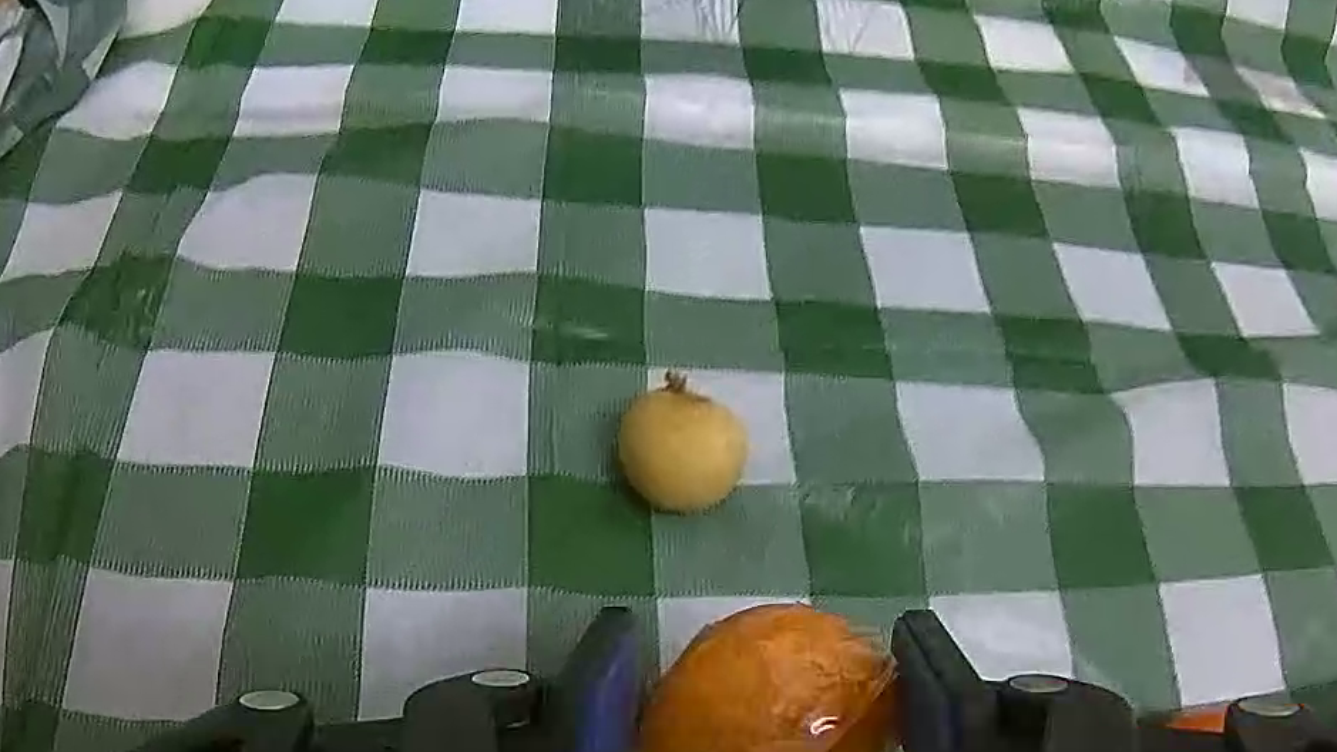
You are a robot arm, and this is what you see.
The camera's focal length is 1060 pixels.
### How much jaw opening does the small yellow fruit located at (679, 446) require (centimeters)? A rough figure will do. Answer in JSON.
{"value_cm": 3}

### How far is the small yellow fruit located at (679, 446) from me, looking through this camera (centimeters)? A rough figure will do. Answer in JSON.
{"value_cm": 22}

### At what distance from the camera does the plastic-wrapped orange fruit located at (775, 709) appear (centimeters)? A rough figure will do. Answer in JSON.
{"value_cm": 13}

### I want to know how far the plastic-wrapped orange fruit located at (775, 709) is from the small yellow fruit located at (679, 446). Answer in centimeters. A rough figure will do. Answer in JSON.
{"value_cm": 10}

